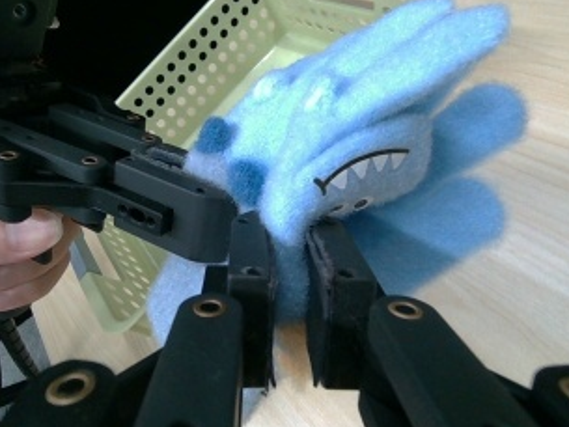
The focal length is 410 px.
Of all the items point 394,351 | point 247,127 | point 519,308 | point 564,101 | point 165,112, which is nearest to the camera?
point 394,351

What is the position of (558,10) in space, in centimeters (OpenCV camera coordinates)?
(19.0, -14.2, 30.4)

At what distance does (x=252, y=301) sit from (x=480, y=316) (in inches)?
7.79

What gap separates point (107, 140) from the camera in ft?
0.49

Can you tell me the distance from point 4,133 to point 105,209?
42mm

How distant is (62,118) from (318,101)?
0.11 metres

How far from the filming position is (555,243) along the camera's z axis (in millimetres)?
233

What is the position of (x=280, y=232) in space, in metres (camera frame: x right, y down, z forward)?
(-0.001, 0.004, 0.092)

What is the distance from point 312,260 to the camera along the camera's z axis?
0.09 metres

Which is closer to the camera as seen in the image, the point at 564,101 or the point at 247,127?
the point at 247,127

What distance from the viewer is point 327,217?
0.10m

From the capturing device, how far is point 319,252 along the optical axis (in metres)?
0.09

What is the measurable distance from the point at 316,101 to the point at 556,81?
25.5 centimetres

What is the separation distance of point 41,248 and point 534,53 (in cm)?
32.6

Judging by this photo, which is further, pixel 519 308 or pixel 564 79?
pixel 564 79

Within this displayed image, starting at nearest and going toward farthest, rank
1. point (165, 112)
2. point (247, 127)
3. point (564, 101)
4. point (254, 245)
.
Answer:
1. point (254, 245)
2. point (247, 127)
3. point (564, 101)
4. point (165, 112)

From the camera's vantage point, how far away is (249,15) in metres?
0.40

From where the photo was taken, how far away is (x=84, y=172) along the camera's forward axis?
0.380 feet

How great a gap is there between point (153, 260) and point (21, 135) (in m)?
0.24

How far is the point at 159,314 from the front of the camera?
0.355ft

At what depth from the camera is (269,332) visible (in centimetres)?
7.4

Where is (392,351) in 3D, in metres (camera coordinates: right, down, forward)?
(0.015, 0.020, 0.060)
